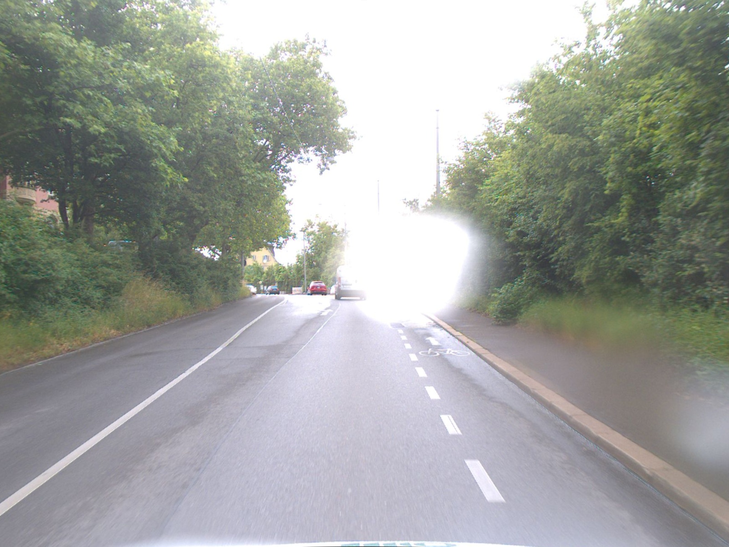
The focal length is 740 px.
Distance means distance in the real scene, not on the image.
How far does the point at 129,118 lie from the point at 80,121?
138 centimetres

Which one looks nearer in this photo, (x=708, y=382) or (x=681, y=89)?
(x=708, y=382)

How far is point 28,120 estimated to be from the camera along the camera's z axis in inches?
877

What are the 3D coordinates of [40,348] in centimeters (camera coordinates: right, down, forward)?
(-657, 144, 1488)

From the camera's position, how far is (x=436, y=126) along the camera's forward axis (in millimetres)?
40264

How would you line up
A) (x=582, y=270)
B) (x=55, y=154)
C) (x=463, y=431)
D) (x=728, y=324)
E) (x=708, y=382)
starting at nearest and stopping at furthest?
1. (x=463, y=431)
2. (x=708, y=382)
3. (x=728, y=324)
4. (x=582, y=270)
5. (x=55, y=154)

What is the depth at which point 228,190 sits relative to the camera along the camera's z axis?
3678 cm

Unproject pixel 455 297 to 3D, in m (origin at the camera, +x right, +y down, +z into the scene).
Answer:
(4.27, 1.09, 34.66)

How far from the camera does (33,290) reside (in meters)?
16.3

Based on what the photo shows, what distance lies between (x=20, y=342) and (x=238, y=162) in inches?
754

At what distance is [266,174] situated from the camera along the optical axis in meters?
40.3

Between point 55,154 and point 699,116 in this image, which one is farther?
point 55,154

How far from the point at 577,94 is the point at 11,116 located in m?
16.6

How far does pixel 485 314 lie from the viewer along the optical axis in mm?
24444

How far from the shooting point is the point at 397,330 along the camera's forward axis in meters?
19.5

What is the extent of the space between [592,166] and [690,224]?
3212 mm

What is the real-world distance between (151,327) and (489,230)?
452 inches

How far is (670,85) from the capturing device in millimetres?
10601

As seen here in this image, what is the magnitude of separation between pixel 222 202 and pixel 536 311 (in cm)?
1835

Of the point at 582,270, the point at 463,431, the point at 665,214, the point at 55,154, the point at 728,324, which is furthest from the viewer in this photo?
the point at 55,154

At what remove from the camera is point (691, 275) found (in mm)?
10755

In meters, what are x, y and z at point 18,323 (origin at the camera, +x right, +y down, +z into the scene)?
(-7.34, 1.01, 15.59)

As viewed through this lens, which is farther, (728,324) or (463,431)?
(728,324)
